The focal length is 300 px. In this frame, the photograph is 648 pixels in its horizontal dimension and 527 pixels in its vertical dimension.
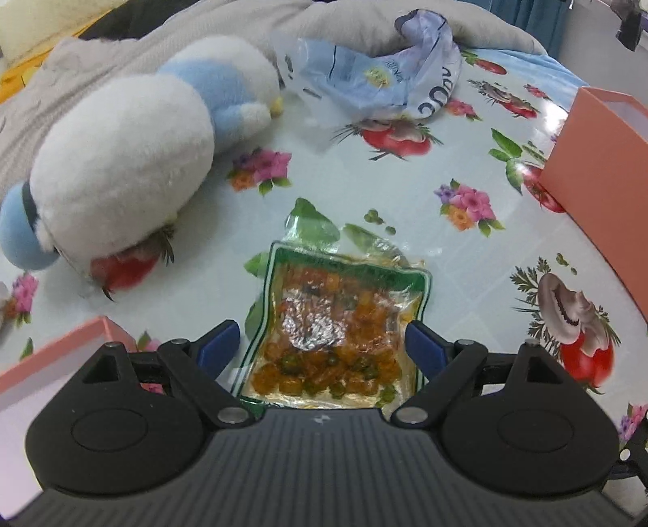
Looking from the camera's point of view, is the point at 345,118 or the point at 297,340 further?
the point at 345,118

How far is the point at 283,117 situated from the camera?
0.912 feet

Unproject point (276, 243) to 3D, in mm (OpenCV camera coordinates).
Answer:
(-28, -7, 180)

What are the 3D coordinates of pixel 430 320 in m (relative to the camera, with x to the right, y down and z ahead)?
(0.063, 0.038, 0.167)

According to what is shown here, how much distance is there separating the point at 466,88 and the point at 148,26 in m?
0.570

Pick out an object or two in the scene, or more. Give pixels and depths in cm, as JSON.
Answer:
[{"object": "bed", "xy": [364, 170], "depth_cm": 23.7}, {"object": "green packet", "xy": [336, 324], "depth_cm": 15.8}]

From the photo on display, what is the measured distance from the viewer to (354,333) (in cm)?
15.6

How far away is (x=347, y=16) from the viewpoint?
331 millimetres

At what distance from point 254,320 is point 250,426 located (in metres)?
0.112

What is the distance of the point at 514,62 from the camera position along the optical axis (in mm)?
468

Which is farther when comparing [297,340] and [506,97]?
[506,97]

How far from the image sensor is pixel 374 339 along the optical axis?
6.12 inches

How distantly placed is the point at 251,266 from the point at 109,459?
0.154 metres

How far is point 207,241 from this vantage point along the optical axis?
0.198 meters

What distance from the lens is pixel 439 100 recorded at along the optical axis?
276 mm

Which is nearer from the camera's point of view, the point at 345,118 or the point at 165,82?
the point at 165,82

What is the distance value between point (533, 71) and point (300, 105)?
582 millimetres

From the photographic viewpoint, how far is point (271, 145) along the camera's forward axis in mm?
254
